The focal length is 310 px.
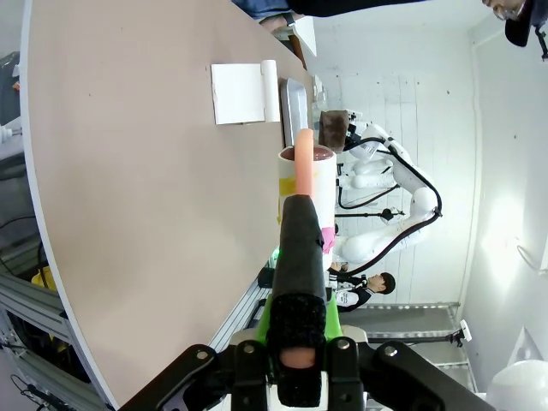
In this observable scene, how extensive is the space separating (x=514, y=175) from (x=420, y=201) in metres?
2.175

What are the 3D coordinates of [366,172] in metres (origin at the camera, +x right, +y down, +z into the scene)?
(0.665, -0.384, 2.292)

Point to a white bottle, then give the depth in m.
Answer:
(315, 184), 0.199 m

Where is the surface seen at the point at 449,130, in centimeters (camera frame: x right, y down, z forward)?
(212.6, -115.8, 339.2)

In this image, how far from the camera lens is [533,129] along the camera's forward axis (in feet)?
6.299

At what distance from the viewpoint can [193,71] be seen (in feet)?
1.363

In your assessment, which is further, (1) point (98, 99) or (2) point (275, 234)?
(2) point (275, 234)

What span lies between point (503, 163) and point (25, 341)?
12.400ft

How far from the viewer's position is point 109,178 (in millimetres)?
275

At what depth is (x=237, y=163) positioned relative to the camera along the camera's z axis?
583mm

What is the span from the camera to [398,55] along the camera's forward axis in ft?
10.800

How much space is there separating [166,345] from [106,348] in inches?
4.29

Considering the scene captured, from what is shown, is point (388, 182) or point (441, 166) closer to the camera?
point (388, 182)

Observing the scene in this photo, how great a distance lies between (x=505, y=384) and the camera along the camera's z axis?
1.264 ft

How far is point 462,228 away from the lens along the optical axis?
371.1 cm

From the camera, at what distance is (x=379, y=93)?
11.693 feet

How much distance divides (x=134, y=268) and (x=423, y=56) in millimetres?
4057
